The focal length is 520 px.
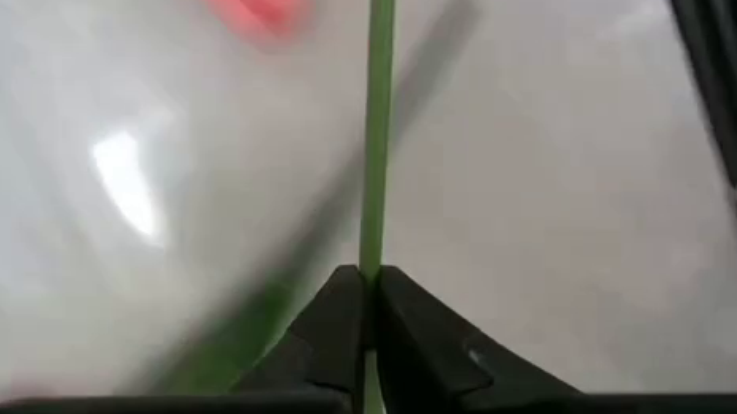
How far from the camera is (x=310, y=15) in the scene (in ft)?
0.600

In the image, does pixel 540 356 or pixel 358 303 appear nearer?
pixel 358 303

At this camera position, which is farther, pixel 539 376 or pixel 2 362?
pixel 2 362

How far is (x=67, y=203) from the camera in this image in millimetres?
176

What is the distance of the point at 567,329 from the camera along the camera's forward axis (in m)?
0.214

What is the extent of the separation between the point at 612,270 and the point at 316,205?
4.78 inches

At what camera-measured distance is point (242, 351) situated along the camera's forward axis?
191mm

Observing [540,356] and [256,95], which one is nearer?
[256,95]

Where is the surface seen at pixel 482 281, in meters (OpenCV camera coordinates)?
(0.044, 0.029, 0.206)

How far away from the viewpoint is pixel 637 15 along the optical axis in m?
0.204

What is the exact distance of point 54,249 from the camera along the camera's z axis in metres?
0.177

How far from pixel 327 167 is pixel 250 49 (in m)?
0.051

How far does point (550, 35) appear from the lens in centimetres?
19.9

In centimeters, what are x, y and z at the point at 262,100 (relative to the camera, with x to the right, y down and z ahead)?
(-3.9, -3.9, 18.4)

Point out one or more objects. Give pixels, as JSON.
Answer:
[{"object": "thin green stem", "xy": [375, 102]}]

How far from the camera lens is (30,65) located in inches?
6.64

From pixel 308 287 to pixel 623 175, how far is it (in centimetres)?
13.1

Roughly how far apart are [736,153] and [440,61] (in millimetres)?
124
